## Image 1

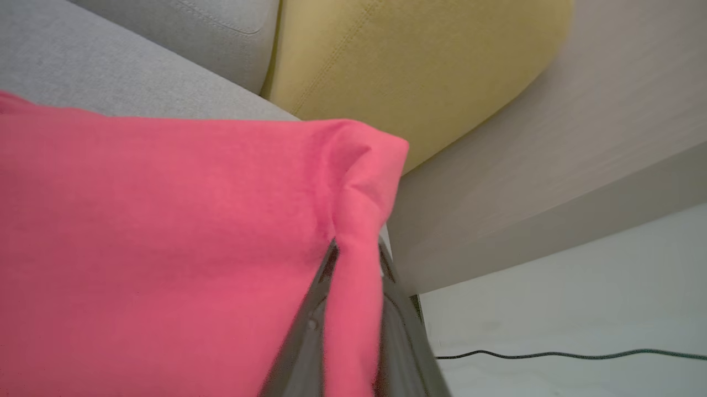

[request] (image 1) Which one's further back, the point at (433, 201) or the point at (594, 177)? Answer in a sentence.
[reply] The point at (433, 201) is further away.
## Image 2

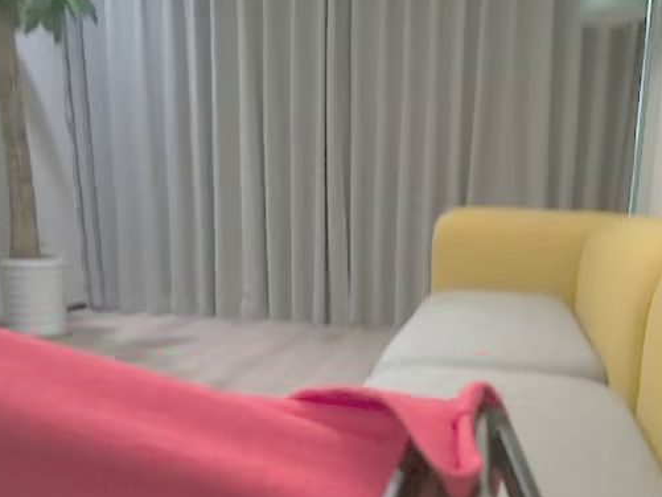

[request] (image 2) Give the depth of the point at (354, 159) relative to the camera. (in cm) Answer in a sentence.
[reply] I'd say 351.3 cm.
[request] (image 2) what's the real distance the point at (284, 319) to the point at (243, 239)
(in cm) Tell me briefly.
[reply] Estimated: 46.8 cm.
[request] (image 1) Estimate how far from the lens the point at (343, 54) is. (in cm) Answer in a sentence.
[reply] That's 35.3 cm.
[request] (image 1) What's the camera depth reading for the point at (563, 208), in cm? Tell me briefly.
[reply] Close to 39.9 cm.
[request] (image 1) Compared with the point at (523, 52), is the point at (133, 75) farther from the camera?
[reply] no
